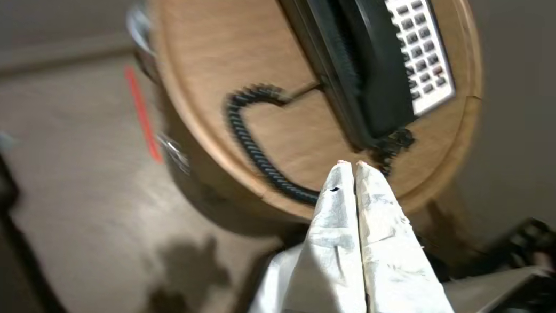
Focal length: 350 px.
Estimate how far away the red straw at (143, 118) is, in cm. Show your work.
Actual span ≈ 23.5 cm
Edge pixels: (128, 67), (157, 161)
Span in the image = √((157 - 128)² + (161 - 67)²) = 98 px
Distance from the camera = focal length · actual span / span in the image = 350 · 23.5 / 98 = 83.9 cm
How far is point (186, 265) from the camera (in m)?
0.856
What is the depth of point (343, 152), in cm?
37.9
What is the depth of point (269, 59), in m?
0.351
